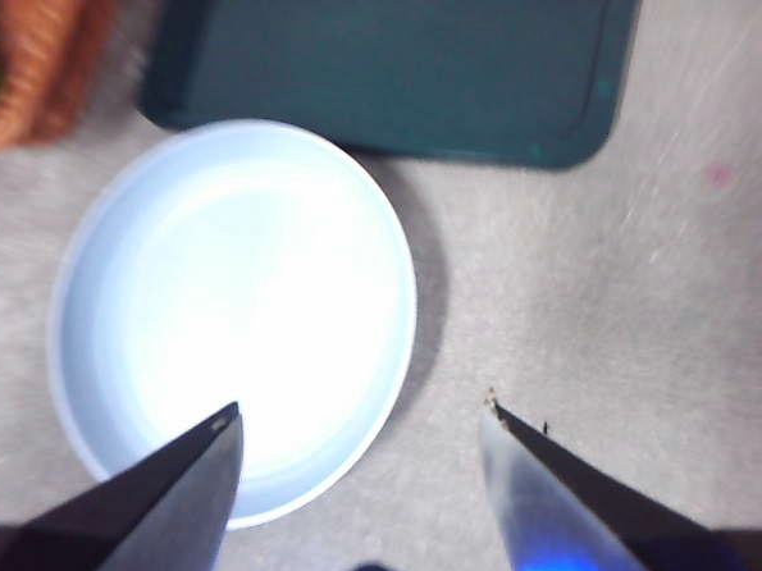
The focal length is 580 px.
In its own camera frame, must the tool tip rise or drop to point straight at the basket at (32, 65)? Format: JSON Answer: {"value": "up"}
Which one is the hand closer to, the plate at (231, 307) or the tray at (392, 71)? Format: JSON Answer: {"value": "plate"}
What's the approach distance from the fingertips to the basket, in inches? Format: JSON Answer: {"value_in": 7.9}
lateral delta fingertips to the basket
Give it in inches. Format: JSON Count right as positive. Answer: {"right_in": -6.5}
